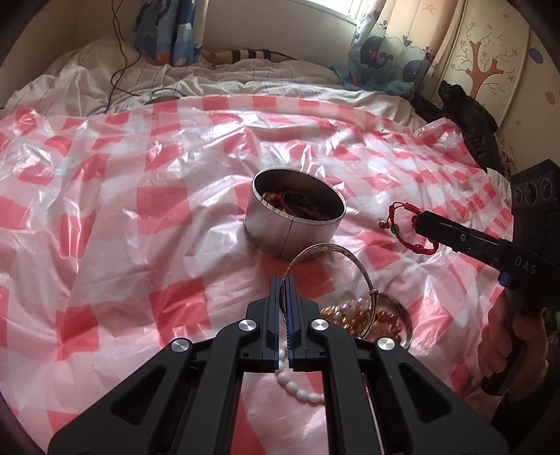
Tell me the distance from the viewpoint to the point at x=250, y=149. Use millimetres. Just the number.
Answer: 300
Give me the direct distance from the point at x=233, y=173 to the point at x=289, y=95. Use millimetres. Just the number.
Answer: 463
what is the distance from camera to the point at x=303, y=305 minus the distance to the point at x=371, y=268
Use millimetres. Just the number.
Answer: -120
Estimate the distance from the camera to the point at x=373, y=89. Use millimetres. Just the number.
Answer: 943
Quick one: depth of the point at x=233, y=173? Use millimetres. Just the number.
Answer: 265
